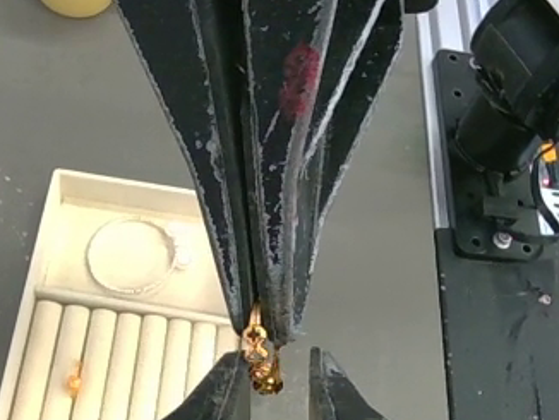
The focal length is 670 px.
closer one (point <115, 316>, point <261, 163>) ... point <261, 163>
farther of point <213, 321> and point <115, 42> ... point <115, 42>
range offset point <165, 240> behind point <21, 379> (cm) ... 7.7
